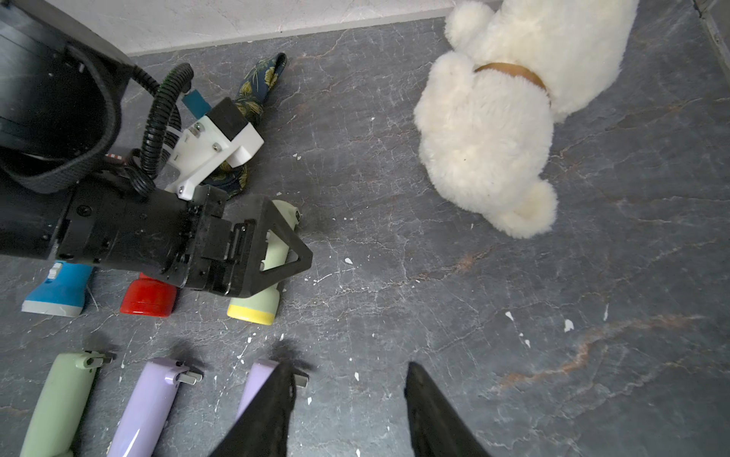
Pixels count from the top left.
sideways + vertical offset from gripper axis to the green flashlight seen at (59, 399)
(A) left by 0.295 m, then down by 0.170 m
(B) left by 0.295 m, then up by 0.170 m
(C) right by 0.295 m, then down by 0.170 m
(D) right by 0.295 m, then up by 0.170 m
(A) left by 0.295 m, then down by 0.170 m
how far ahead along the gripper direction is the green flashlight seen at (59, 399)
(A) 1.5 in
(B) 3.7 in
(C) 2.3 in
(B) 3.7 in
